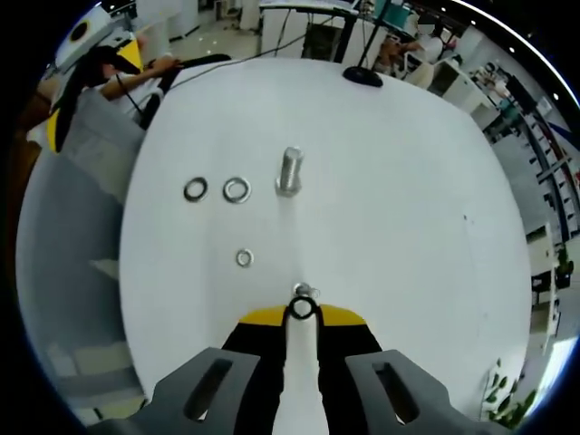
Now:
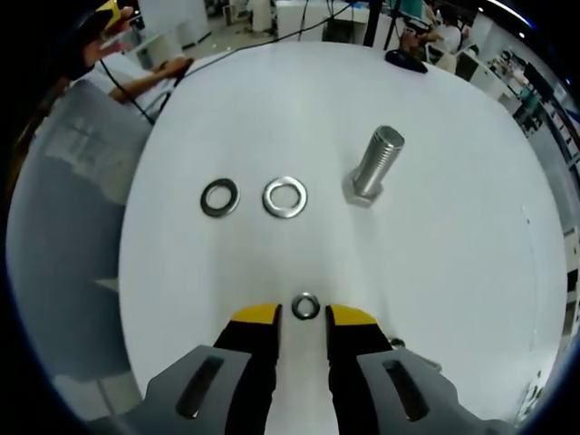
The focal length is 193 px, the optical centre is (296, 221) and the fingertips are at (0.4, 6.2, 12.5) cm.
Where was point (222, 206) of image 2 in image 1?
[198, 195]
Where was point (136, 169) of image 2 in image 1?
[133, 168]
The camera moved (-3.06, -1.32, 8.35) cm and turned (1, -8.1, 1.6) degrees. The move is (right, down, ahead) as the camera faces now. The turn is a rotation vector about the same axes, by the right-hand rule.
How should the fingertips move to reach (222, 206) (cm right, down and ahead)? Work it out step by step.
In image 1: (198, 195)
Lens distortion: small
Corrected for the turn = (198, 195) rotated by (-1, 8.1, -1.6) degrees = (230, 202)
Disparity in x = 230 − 222 = 8 px, too small to triangulate
Depth ≈ 14.8 cm
Right of the camera ≈ -6.0 cm
Down from the camera ≈ -1.3 cm
From the fingertips = (right, down, depth) − fingertips = (-6.0, -1.3, 14.8) − (0.4, 6.2, 12.5) = (-6.4, -7.5, 2.3) cm
Would closing now pinch that exact spot? no
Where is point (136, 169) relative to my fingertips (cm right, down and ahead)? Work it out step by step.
In image 1: (133, 168)
Lens distortion: too large to triangulate
Depth ≈ 16.9 cm
Right of the camera ≈ -19.6 cm
Down from the camera ≈ -6.3 cm
From the fingertips = (right, down, depth) − fingertips = (-19.6, -6.3, 16.9) − (0.4, 6.2, 12.5) = (-20.0, -12.5, 4.4) cm
Would closing now pinch that exact spot? no
